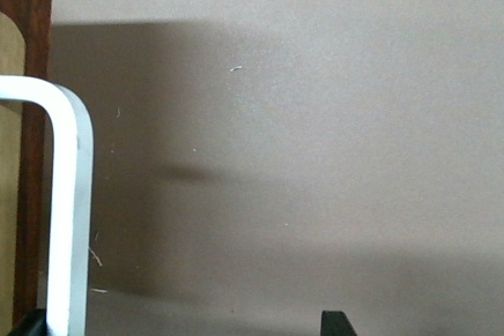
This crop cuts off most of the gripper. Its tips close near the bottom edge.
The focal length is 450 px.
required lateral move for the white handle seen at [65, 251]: Left.
